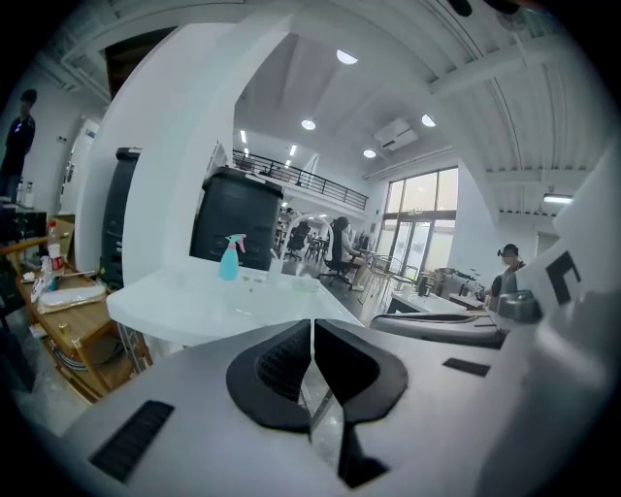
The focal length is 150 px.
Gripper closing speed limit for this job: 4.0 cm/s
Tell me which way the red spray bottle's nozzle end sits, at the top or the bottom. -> At the top, but the bottle is teal, not red.
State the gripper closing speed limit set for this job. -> The gripper closing speed limit is 4.0 cm/s.
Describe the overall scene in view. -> A wide fisheye view shows a bright, white-walled workspace with a high ceiling, hanging lights and a railed upper level. A white surface with a spray bottle sits beyond the gripper, with a cluttered wooden stand to the left. Several people are around the room, and tall windows stand in the background.
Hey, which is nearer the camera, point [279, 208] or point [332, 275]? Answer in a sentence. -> Of point [279, 208] and point [332, 275], the lower depth value goes to point [279, 208].
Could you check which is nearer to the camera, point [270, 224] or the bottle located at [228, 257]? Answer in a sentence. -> Comparing point [270, 224] and the bottle located at [228, 257], the smaller distance from the camera belongs to the bottle located at [228, 257].
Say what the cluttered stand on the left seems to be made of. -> Wood
